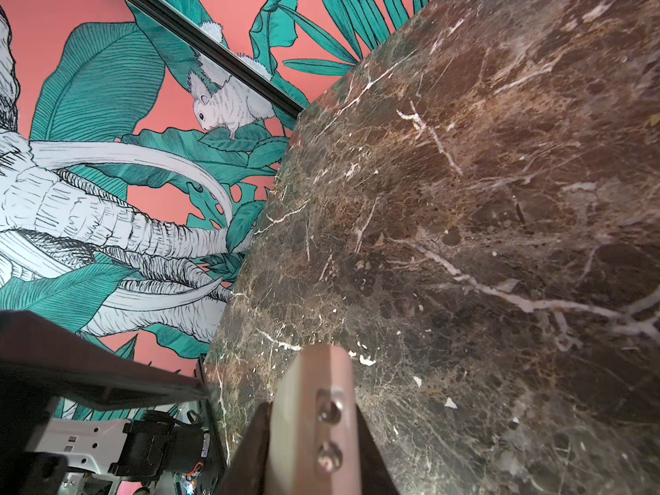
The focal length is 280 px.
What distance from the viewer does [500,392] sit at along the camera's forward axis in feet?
0.577

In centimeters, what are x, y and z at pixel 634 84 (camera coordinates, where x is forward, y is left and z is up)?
(18.6, -17.9, 9.0)

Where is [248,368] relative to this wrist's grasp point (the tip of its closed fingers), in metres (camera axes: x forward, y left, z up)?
(0.376, 0.135, -0.146)

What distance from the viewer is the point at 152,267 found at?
2.225 feet

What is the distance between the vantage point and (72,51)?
1.898 feet

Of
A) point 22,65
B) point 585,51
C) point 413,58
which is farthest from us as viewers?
point 22,65

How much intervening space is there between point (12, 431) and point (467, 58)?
43.5cm

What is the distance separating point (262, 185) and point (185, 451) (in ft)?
2.060

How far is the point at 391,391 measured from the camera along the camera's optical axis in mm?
233

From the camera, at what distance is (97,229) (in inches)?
24.15

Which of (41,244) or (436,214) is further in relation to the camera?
(41,244)

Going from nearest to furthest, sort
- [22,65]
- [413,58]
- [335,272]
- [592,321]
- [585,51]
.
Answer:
[592,321], [585,51], [335,272], [413,58], [22,65]

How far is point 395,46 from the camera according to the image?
46.2cm

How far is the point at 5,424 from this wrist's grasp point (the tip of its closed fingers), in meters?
0.125

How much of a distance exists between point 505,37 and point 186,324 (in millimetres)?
816

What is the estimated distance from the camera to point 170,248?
699 mm

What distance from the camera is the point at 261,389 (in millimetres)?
405

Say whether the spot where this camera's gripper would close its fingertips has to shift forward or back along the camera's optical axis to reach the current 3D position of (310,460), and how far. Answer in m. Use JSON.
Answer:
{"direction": "back", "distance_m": 0.036}

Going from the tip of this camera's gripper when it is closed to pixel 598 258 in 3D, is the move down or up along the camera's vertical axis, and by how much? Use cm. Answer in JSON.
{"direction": "up", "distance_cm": 4.8}

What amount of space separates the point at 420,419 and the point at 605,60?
0.258m

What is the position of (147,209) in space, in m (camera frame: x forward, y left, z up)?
(0.666, 0.466, 0.090)

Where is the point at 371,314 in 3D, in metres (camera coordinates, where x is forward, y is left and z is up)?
(0.284, -0.040, -0.064)

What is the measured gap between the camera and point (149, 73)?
0.658 m

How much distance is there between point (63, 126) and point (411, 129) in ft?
2.424

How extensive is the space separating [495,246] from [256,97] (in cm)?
78.8

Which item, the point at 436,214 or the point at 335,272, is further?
the point at 335,272

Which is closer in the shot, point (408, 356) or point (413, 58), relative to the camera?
point (408, 356)
